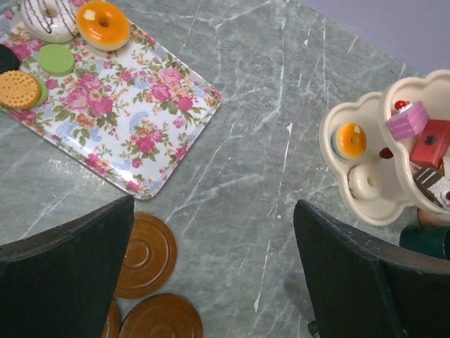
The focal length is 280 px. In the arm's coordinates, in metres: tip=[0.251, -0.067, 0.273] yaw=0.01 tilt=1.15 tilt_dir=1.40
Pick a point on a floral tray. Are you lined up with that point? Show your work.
Floral tray: pixel (129, 113)
Going straight down, the gripper lands at: (150, 222)
Offset right in the picture ≈ -0.041 m
Offset up in the picture ≈ 0.155 m
Picture right, in the arm's axes = (cos(yaw), sin(yaw)) = (cos(0.01), sin(0.01)) = (1.000, 0.010)
Picture up, in the arm's axes = (-sin(yaw), cos(yaw)) = (-0.010, 1.000)
Move = offset right × picture right + offset up × picture up = -0.041 × (1.000, 0.010) + 0.155 × (-0.010, 1.000) = (-0.043, 0.155) m
Goal = tip + move = (0.251, -0.067) + (-0.043, 0.155) = (0.208, 0.088) m
Distance to move = √((-0.043)² + 0.155²) = 0.161 m
Lined up (within 0.02 m)? 0.161 ≥ 0.02, so no
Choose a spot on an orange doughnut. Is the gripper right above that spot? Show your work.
Orange doughnut: pixel (349, 140)
Going straight down, the gripper lands at: (150, 222)
Offset right in the picture ≈ 0.337 m
Offset up in the picture ≈ 0.156 m
Picture right, in the arm's axes = (cos(yaw), sin(yaw)) = (cos(0.01), sin(0.01)) = (1.000, 0.010)
Picture up, in the arm's axes = (-sin(yaw), cos(yaw)) = (-0.010, 1.000)
Move = offset right × picture right + offset up × picture up = 0.337 × (1.000, 0.010) + 0.156 × (-0.010, 1.000) = (0.335, 0.159) m
Goal = tip + move = (0.251, -0.067) + (0.335, 0.159) = (0.586, 0.092) m
Distance to move = √(0.335² + 0.159²) = 0.371 m
Lined up (within 0.02 m)? 0.371 ≥ 0.02, so no
